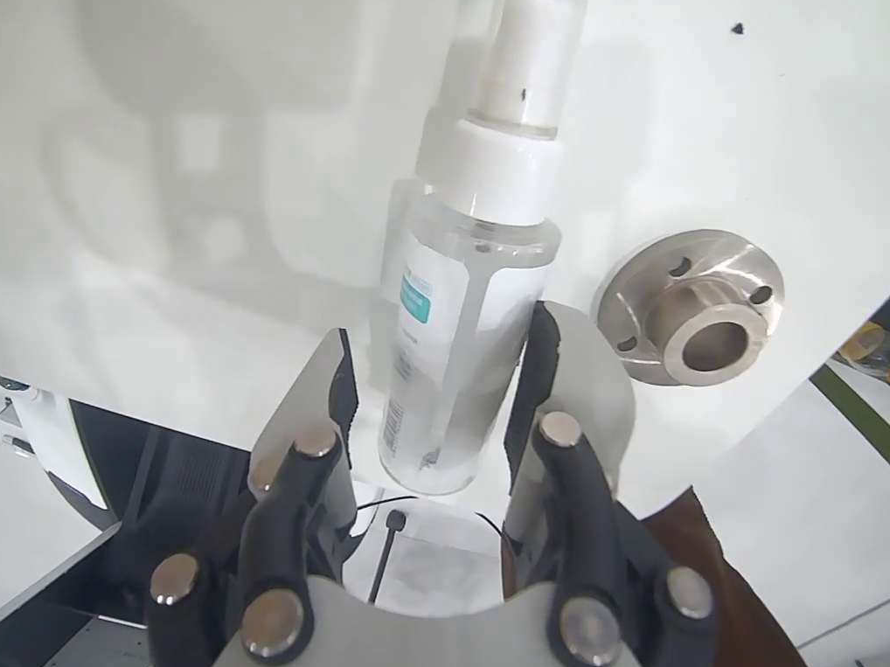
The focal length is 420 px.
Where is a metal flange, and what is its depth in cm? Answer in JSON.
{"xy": [698, 322], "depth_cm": 11.7}
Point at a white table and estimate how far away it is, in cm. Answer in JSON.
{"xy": [771, 112], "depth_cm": 10.4}
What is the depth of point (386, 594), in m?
1.40
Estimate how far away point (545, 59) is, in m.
0.09
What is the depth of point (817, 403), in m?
0.93
